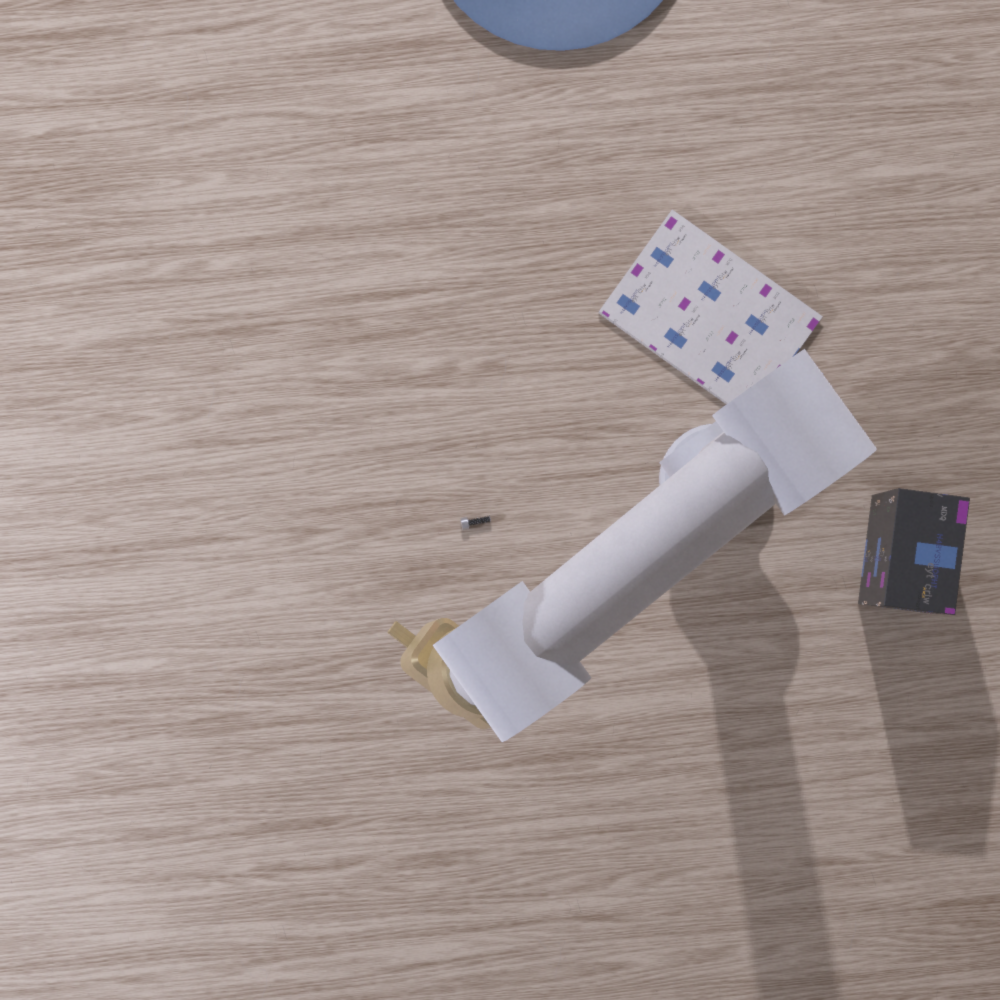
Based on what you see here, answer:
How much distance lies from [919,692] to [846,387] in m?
0.299

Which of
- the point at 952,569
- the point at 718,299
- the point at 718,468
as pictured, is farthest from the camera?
the point at 718,299

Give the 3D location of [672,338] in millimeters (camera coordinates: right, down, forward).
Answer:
(165, -154, 2454)

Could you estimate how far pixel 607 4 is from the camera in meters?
2.464

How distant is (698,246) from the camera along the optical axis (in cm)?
245.6

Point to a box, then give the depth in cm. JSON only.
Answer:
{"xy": [914, 551], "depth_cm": 227.1}

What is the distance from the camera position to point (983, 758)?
2.447 m

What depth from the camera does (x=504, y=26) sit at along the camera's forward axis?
2459 millimetres

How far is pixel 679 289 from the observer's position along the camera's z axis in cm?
245.5

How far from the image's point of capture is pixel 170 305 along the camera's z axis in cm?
247.0

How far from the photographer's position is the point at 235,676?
8.065 feet

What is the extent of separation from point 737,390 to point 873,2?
1.304 feet

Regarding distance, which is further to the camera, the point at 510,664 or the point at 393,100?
the point at 393,100

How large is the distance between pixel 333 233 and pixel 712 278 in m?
0.366

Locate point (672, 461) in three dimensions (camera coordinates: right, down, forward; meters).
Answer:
(0.156, -0.035, 2.322)

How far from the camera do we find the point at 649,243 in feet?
8.060

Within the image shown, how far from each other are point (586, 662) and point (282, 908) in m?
0.373

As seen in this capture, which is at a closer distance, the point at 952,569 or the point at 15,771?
the point at 952,569
